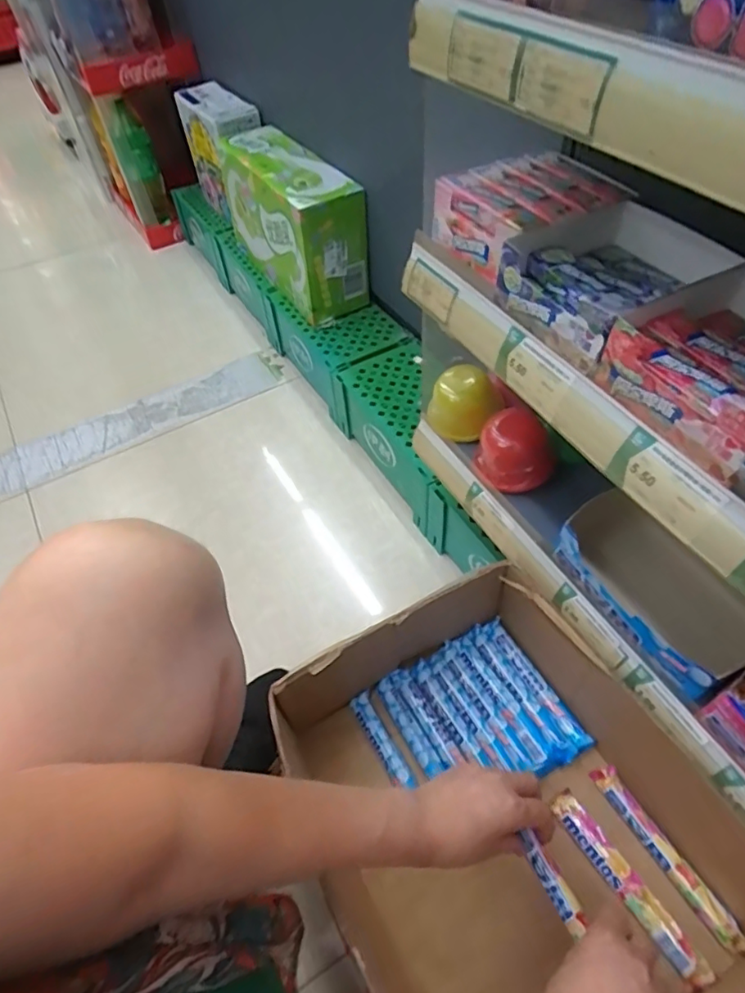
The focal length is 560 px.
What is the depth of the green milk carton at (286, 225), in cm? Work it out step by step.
Opposite edges: (269, 125), (313, 326)
Real size: about 36.5 cm
Size in the image = sqrt((313 - 269)^2 + (326 - 125)^2) = 206 px
Distance = focal length * real size / size in the image = 560 * 36.5 / 206 = 99.2 cm
